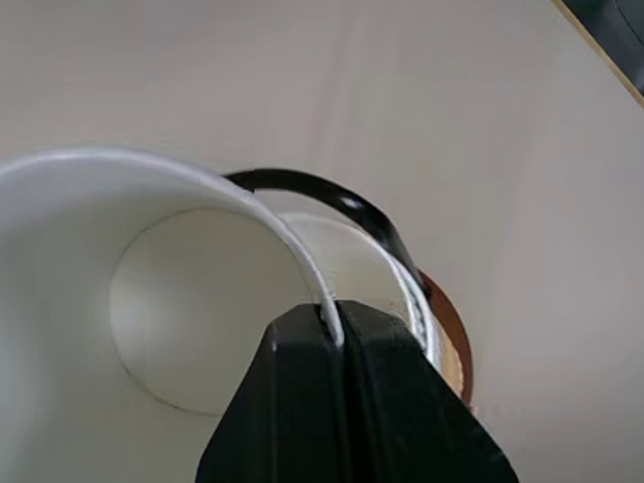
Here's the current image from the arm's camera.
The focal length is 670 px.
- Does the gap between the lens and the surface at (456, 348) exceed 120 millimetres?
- Yes.
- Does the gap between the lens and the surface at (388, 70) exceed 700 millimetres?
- No.
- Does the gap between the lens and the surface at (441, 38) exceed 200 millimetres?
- Yes.
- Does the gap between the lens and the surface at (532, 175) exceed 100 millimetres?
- Yes.
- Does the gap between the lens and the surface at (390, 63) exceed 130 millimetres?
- Yes.
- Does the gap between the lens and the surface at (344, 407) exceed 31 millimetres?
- Yes.
